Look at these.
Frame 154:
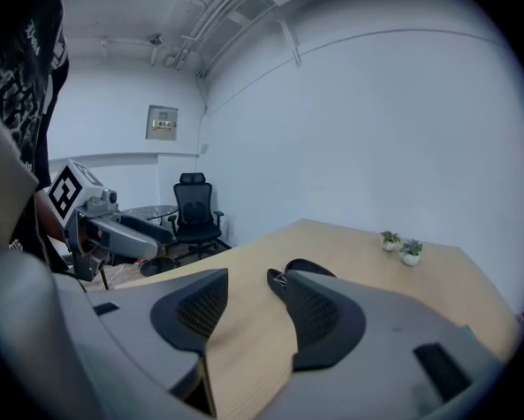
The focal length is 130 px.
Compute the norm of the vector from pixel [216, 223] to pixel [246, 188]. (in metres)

0.92 m

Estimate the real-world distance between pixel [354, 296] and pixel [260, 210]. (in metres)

1.26 m

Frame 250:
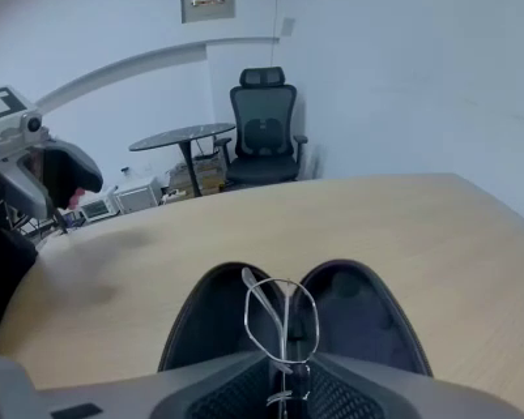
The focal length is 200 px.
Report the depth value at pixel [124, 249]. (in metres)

0.24 m

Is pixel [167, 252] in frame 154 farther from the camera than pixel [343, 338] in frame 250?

yes

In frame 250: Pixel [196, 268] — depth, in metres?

0.20 m

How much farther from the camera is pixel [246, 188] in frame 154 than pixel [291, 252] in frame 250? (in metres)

1.21 m

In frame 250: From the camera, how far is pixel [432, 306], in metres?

0.13 m

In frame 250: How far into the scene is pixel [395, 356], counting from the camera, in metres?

0.08 m

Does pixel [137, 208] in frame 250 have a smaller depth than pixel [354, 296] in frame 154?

no

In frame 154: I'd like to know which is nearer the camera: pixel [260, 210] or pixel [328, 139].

pixel [328, 139]

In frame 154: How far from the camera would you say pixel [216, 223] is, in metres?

2.01 m

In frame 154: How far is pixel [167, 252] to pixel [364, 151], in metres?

2.48 m

